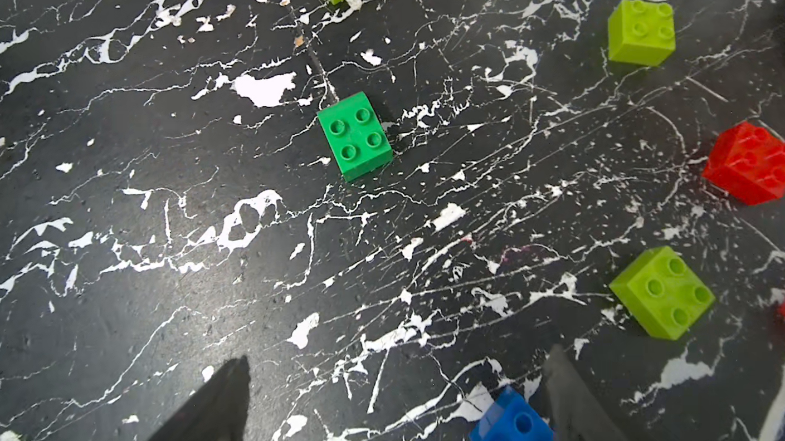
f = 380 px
If this image were projected onto a thin screen and watched from behind the screen, would the blue two-by-two plastic brick near (511, 437) appear to the left or right of the longer lime green brick near (659, 289)? right
Which side of the blue two-by-two plastic brick near (511, 437), left or right from the camera's view, is nearer to the longer lime green brick near (659, 289) for a hand to reach in? right
If a robot told to pick up whichever of the lime green square brick near (640, 22) or the dark green lego brick near (355, 133) is on the right grabbed the wrong one, which did it grab? the dark green lego brick
Looking from the bottom of the picture upward, is the lime green square brick near (640, 22) seen later than the dark green lego brick near (355, 133)? yes
Which thirds line could the lime green square brick near (640, 22) reach without crossing the centre of the frame: right or left? right
